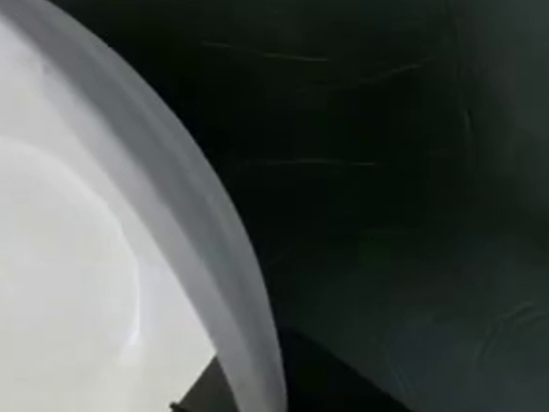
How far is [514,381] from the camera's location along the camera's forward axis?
0.470 ft

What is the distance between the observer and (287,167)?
0.138 meters

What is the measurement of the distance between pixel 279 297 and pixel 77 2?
0.079 m

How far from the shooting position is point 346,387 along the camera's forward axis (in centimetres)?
8.0

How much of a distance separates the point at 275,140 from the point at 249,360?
2.57 inches

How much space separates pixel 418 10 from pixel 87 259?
8.1cm

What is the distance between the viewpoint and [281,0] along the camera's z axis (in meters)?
0.129

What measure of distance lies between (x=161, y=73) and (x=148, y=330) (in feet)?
0.179

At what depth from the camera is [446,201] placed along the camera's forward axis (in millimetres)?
135

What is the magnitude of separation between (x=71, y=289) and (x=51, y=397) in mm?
27

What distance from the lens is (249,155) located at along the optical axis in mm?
138

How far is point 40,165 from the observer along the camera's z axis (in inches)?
4.81

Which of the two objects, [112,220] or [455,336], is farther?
[455,336]

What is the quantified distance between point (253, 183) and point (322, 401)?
70mm

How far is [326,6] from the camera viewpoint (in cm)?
12.8

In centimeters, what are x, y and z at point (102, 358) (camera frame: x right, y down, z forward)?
(-3.7, 3.3, 13.2)

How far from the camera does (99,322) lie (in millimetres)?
130

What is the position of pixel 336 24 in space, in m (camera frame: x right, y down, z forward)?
(0.012, -0.035, 0.129)

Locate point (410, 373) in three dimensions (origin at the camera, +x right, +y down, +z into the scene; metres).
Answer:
(0.031, 0.038, 0.147)
